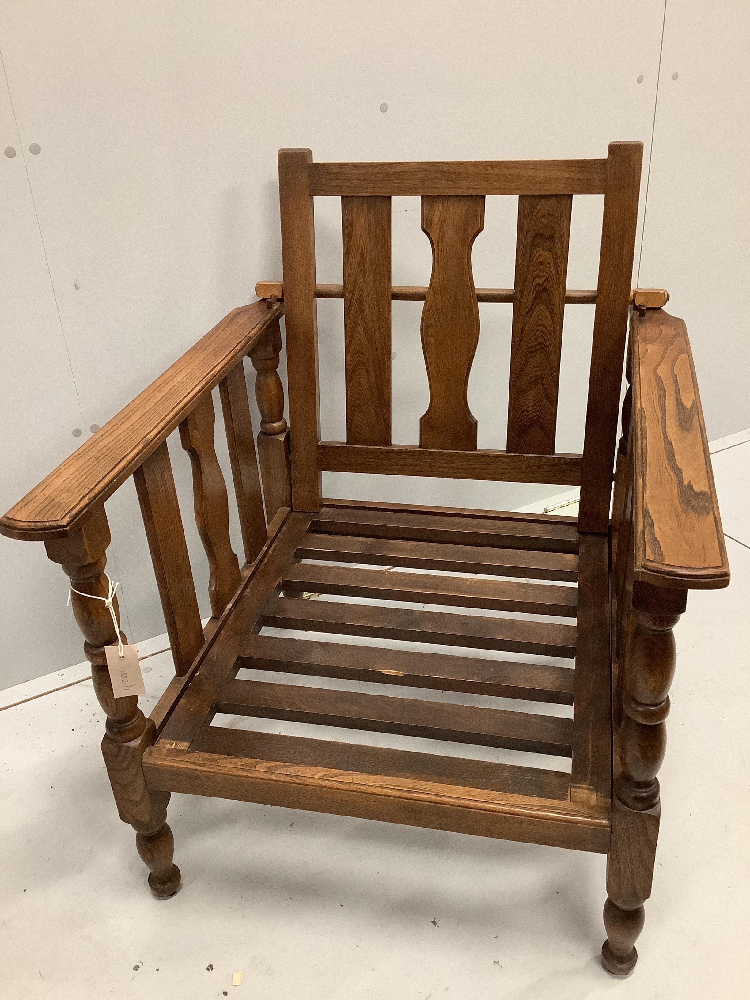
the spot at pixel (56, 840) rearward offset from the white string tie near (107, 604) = 0.35 meters
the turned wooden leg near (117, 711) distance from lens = 1.46 meters
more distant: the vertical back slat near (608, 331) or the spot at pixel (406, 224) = The spot at pixel (406, 224)
